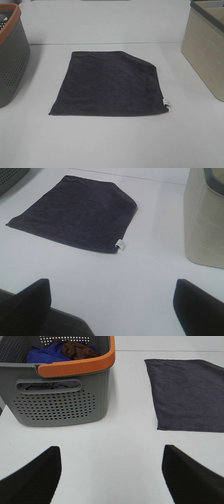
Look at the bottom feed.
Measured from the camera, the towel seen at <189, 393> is 21.4 inches away.
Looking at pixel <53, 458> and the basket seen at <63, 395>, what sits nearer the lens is pixel <53, 458>.
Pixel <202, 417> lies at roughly 18.9 inches from the camera.
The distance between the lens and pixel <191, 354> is 27.9 inches.
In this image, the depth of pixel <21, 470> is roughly 3.4 inches.
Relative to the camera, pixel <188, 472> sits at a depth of 3.4 inches.
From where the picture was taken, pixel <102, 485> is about 13.8 inches away.
